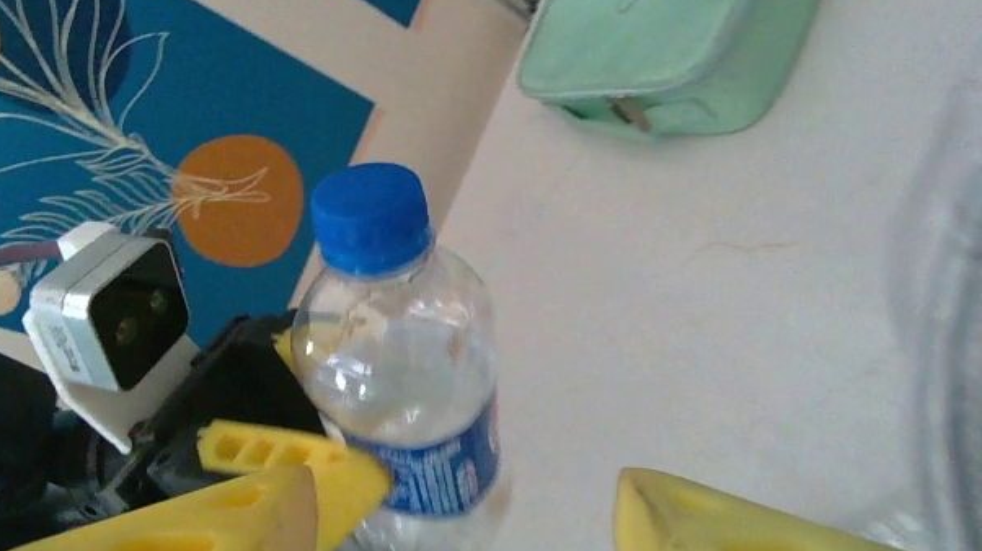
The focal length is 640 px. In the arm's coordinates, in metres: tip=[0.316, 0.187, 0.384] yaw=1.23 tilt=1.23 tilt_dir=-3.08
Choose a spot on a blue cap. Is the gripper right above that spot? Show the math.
Blue cap: at (371, 219)
Spot straight below the gripper: below the image
Gap right in the image ≈ -0.035 m
Gap up in the image ≈ 0.071 m
Image right, in the arm's axes = (cos(yaw), sin(yaw)) = (cos(1.23), sin(1.23)) = (0.334, 0.942)
Image up, in the arm's axes = (-sin(yaw), cos(yaw)) = (-0.942, 0.334)
Move = gap right × image right + gap up × image up = -0.035 × (0.334, 0.942) + 0.071 × (-0.942, 0.334) = (-0.079, -0.009) m
Target = tip + move = (0.316, 0.187) + (-0.079, -0.009) = (0.237, 0.178) m
Distance to move = √((-0.079)² + (-0.009)²) = 0.080 m
Lined up (within 0.02 m)? 0.080 ≥ 0.02, so no
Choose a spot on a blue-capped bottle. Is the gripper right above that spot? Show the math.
Blue-capped bottle: at (392, 325)
Spot straight below the gripper: below the image
Gap right in the image ≈ -0.055 m
Gap up in the image ≈ 0.058 m
Image right, in the arm's axes = (cos(yaw), sin(yaw)) = (cos(1.23), sin(1.23)) = (0.334, 0.942)
Image up, in the arm's axes = (-sin(yaw), cos(yaw)) = (-0.942, 0.334)
Move = gap right × image right + gap up × image up = -0.055 × (0.334, 0.942) + 0.058 × (-0.942, 0.334) = (-0.073, -0.032) m
Target = tip + move = (0.316, 0.187) + (-0.073, -0.032) = (0.243, 0.155) m
Distance to move = √((-0.073)² + (-0.032)²) = 0.080 m
Lined up (within 0.02 m)? 0.080 ≥ 0.02, so no
